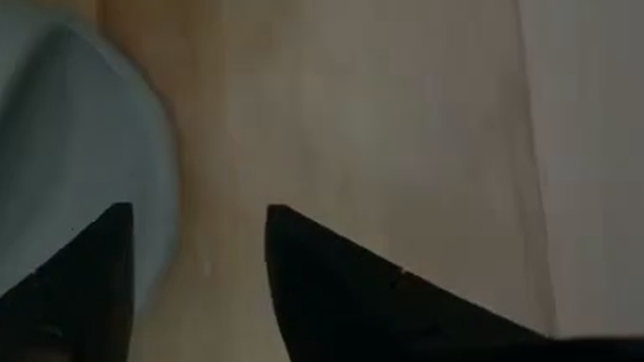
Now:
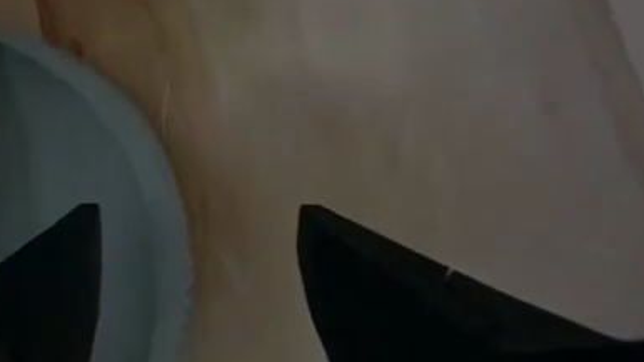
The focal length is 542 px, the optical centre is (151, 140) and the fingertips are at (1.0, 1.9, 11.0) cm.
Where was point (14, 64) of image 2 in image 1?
[75, 46]
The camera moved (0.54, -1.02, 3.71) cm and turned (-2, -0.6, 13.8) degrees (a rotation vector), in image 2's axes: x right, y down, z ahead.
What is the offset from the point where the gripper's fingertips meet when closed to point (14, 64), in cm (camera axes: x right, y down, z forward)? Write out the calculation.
Match in image 1: (75, 46)
Lens distortion: small
With the camera's turn undone = (75, 46) rotated by (2, 0.6, -13.8) degrees = (58, 47)
Shift in x = 58 - 14 = 44 px
Pixels from centre = 58 - 151 = -93 px
Depth = (focal length * move right - pixels from centre * move ahead) / shift = (542 * 0.54 - (-93) * 3.71) / 44 = (292.68 - (-345.03)) / 44 = 637.71 / 44 = 14.5 cm
Right of the camera = (x - centre x) * depth / focal length = (14 - 151) * 14.5 / 542 = -3.7 cm
Down from the camera = (y - centre y) * depth / focal length = (64 - 140) * 14.5 / 542 = -2.0 cm
From the fingertips = (right, down, depth) - fingertips = (-3.7, -2.0, 14.5) - (1.0, 1.9, 11.0) = (-4.7, -3.9, 3.5) cm
Between the fingers? no
